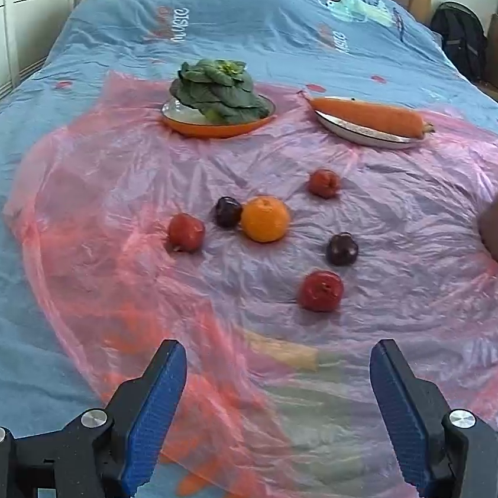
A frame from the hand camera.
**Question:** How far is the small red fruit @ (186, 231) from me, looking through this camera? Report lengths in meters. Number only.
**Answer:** 0.303

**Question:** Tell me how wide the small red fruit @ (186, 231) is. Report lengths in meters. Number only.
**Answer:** 0.033

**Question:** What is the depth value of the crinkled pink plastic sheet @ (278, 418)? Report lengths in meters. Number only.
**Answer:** 0.213

